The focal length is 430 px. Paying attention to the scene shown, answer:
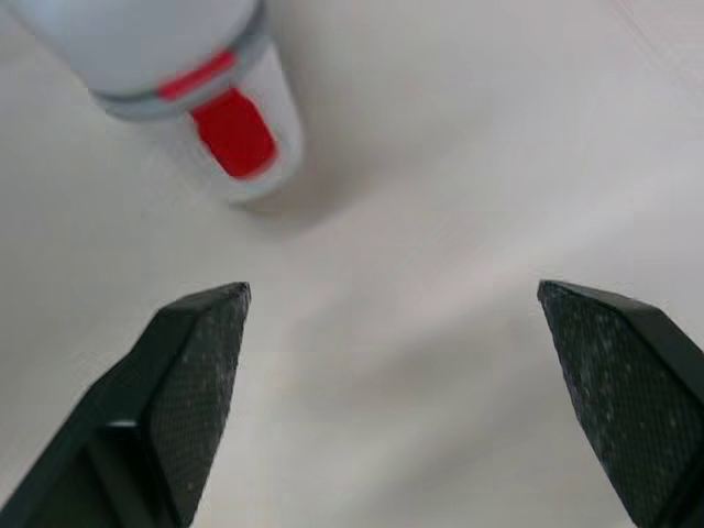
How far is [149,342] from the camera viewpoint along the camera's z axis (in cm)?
6.5

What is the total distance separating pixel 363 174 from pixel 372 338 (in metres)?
0.063

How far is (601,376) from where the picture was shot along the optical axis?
77mm

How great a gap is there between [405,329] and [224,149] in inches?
3.23

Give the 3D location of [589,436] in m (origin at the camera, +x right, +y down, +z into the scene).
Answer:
(0.045, 0.032, 0.081)

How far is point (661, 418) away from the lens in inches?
2.42

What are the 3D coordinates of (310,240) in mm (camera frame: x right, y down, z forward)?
(-16, -9, 162)

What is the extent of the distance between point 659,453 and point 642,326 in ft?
0.062

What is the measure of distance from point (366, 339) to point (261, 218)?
6.1cm

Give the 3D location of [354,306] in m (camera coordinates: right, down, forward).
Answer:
(0.000, 0.015, 0.153)

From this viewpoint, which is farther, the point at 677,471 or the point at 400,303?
the point at 400,303

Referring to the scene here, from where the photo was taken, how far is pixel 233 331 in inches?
3.53

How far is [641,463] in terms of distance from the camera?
66mm

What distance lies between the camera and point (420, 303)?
151 mm

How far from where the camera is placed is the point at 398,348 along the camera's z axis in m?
0.146

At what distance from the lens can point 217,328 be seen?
78 millimetres

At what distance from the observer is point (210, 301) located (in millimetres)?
80

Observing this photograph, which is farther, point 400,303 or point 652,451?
point 400,303

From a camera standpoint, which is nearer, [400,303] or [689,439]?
[689,439]
